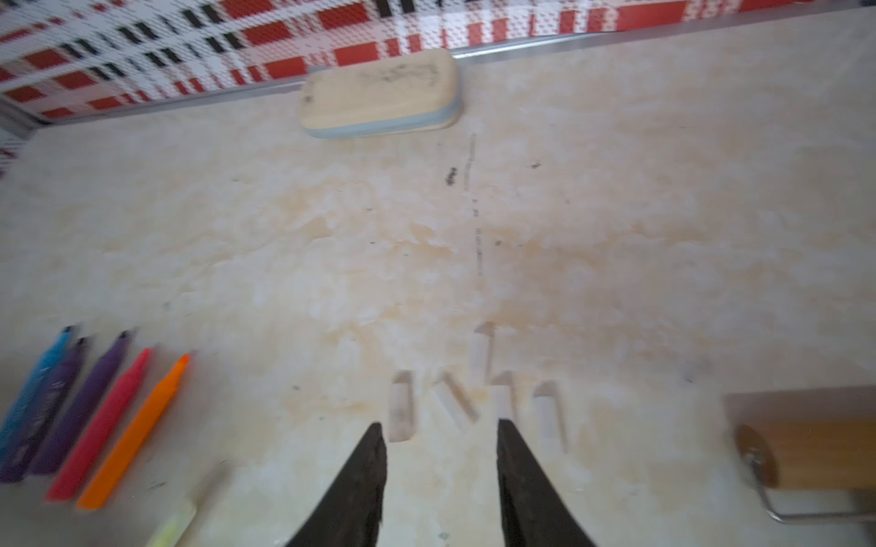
To line the gripper up with the wooden roller near (795, 458) in its own frame, it must move 0.060 m down.
To grasp the orange pen near (126, 449), the jaws have to slide left.
For the arm to point straight at the orange pen near (126, 449), its up/down shift in the gripper's own frame is 0.150 m down.
Relative to the jaws, the side-to-side position of the wooden roller near (795, 458) is 0.176 m to the right.
